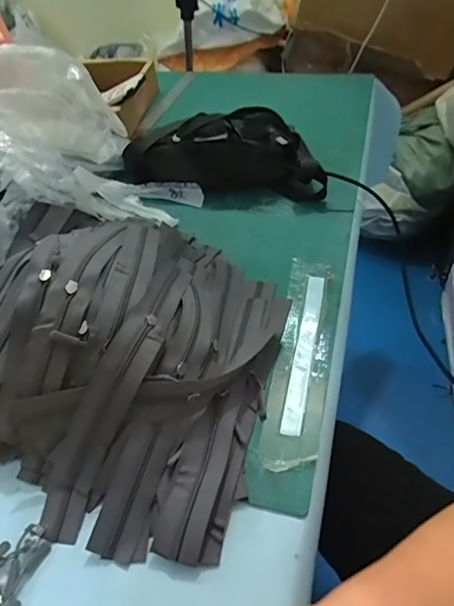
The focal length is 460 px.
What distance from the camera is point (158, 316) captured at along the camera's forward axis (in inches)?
17.81

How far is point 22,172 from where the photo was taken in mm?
559

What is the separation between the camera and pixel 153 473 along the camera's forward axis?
405 millimetres

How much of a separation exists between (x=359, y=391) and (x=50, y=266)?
94.4 cm

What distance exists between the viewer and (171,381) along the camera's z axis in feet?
1.36

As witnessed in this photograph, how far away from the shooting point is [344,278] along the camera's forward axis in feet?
1.87

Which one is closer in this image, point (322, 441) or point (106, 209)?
point (322, 441)

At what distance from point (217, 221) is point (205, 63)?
129.3 centimetres

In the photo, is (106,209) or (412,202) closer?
(106,209)

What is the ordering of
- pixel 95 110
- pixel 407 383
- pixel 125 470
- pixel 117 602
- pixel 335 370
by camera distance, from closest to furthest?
pixel 117 602 < pixel 125 470 < pixel 335 370 < pixel 95 110 < pixel 407 383

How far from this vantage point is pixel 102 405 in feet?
1.34

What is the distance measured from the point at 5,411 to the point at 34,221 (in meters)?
0.27

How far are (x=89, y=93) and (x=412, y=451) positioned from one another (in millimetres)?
1067

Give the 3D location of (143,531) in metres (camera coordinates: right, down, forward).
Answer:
(-0.070, 0.192, 0.388)

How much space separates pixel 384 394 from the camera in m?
1.21

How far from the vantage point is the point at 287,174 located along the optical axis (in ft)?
2.28

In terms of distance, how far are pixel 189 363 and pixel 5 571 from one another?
226mm

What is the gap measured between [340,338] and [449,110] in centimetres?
117.9

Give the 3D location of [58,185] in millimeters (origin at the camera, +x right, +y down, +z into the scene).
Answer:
(-212, -148, 579)

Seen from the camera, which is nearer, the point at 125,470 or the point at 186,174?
the point at 125,470

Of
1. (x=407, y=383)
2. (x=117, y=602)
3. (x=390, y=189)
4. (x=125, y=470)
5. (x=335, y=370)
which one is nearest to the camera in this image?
(x=117, y=602)

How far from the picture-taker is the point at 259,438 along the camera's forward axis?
0.43 m

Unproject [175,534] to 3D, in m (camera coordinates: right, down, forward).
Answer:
(-0.042, 0.189, 0.375)
